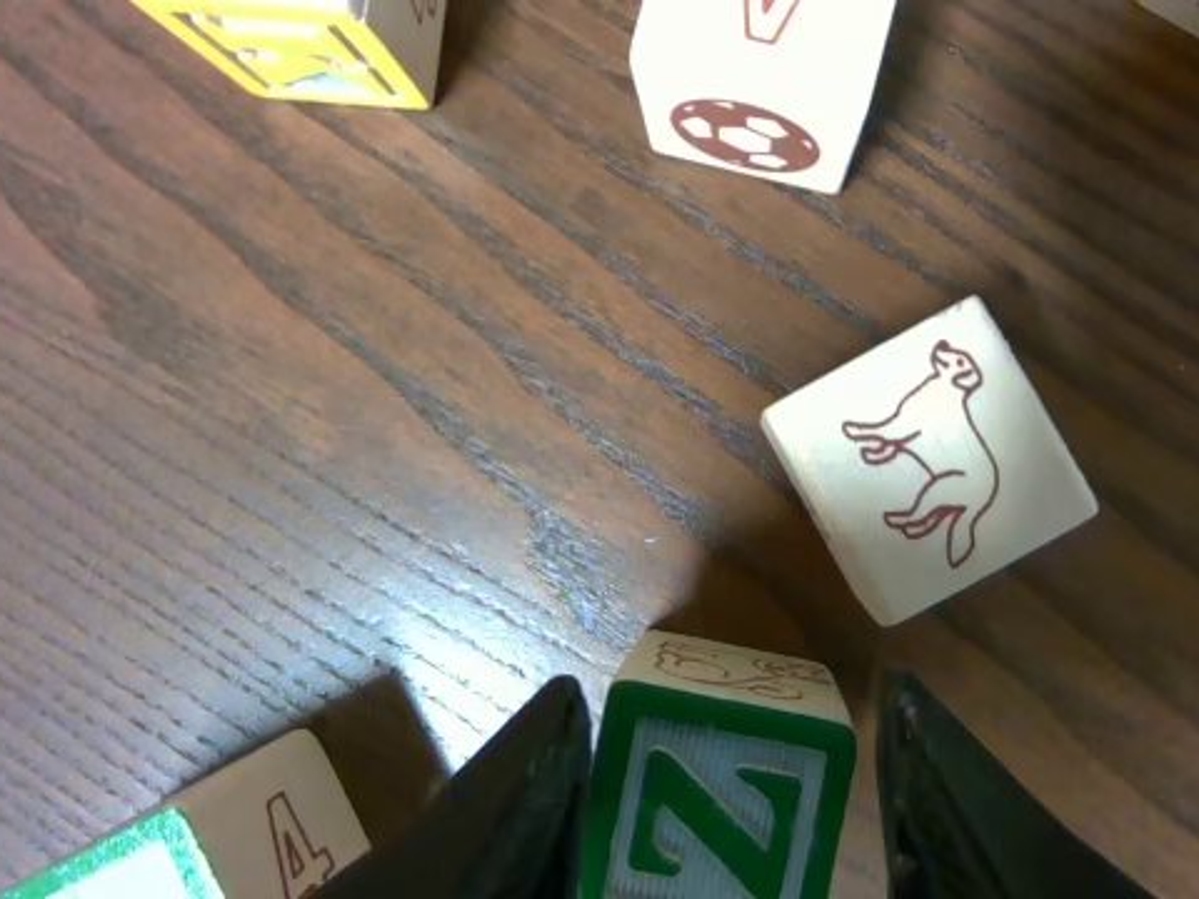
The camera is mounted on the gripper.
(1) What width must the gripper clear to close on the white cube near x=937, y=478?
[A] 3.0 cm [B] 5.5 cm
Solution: A
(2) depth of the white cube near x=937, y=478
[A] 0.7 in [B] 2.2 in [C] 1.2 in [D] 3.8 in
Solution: D
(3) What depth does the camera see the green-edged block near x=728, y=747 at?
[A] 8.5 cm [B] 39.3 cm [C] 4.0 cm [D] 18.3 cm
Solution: A
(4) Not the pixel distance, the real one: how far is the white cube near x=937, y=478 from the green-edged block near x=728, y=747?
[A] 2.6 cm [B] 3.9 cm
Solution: B
